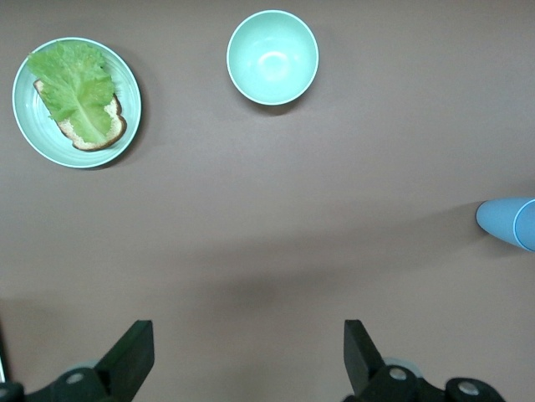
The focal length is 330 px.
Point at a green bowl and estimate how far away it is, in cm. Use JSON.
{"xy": [272, 52], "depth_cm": 50.4}
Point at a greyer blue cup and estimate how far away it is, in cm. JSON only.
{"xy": [507, 218], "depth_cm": 45.9}
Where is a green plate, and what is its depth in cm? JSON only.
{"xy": [39, 130], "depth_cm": 51.5}
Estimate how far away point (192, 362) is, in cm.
57.6
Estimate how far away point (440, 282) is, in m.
0.564
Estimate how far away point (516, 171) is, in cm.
54.3
